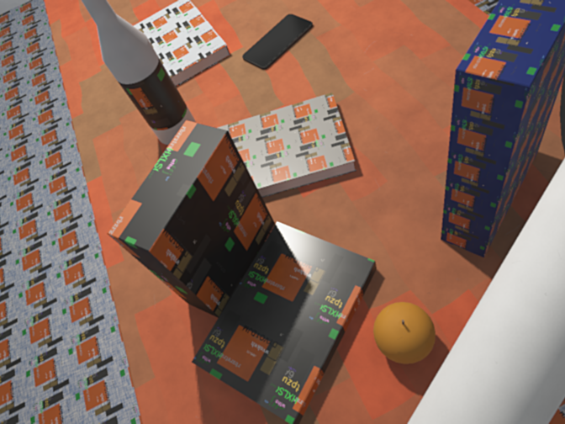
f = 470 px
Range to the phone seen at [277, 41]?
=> Approx. 90.8 cm.
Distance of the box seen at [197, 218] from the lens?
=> Approx. 52.3 cm.
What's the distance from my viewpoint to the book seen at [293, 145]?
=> Approx. 74.0 cm.
